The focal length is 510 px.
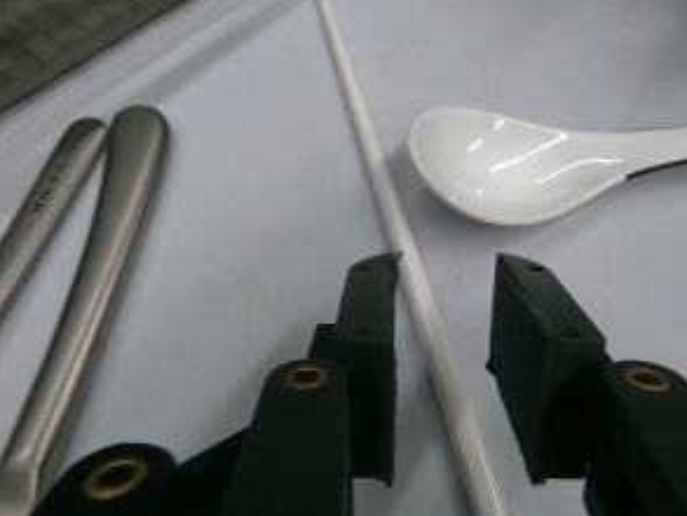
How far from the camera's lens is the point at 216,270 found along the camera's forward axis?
147 millimetres

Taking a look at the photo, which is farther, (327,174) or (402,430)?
(327,174)

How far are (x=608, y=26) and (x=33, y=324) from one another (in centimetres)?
22.4

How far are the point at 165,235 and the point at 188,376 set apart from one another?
0.043m

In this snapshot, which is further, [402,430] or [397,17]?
[397,17]

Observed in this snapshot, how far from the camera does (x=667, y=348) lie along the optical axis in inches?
5.14

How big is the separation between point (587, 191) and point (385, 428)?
0.103 meters

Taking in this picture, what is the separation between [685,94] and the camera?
176 millimetres

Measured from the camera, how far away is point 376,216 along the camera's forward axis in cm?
15.4

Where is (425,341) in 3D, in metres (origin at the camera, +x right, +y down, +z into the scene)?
(0.022, 0.022, 0.135)

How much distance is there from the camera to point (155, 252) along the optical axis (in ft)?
0.494

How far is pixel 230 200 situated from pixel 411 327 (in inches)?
2.63

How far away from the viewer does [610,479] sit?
0.063 m

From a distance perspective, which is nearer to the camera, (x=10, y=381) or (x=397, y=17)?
(x=10, y=381)

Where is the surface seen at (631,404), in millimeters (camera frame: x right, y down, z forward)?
(36, 19, 60)

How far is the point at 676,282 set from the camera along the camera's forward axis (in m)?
0.140

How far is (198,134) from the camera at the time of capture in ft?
0.562

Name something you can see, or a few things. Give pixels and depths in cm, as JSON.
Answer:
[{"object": "chopstick", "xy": [420, 301], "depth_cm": 14.0}, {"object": "spoon", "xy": [561, 163], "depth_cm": 15.0}]
